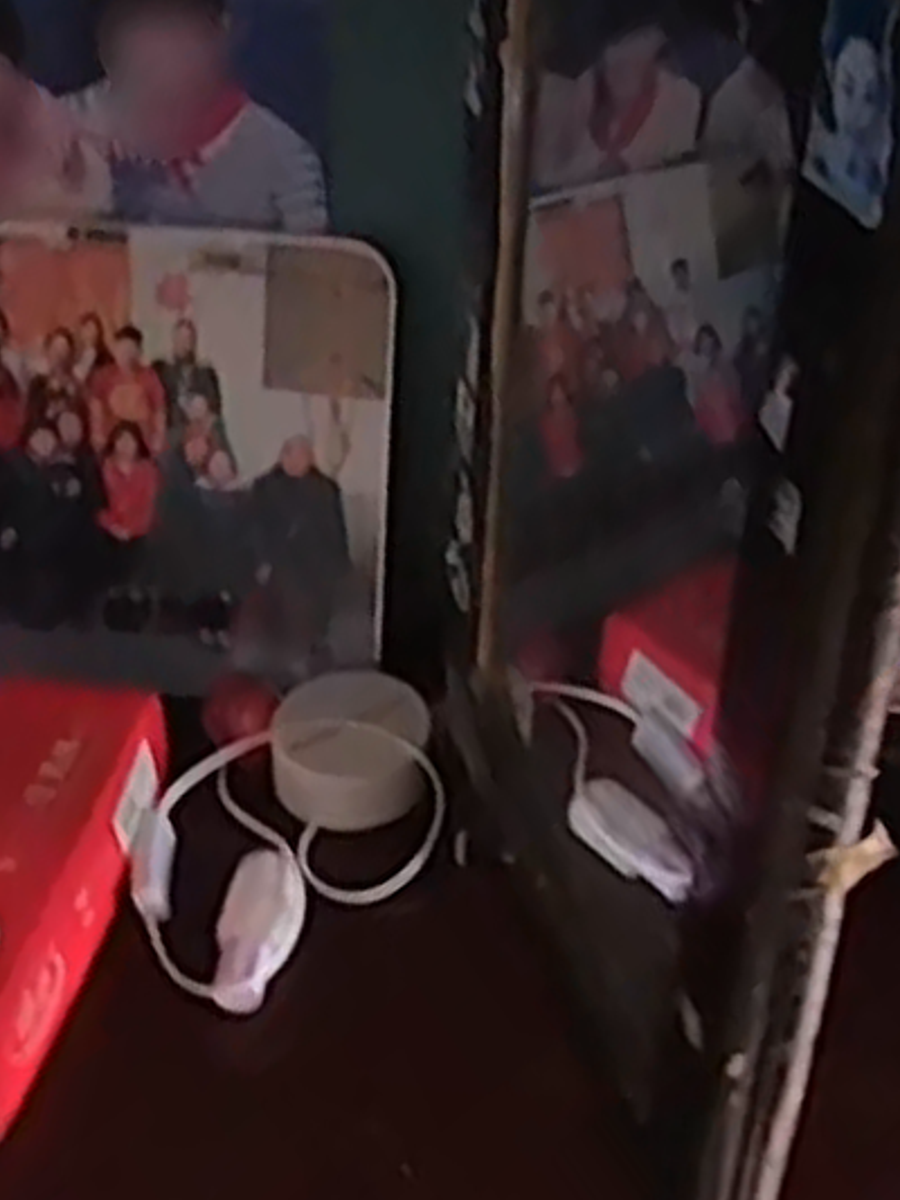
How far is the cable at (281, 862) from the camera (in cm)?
85.4
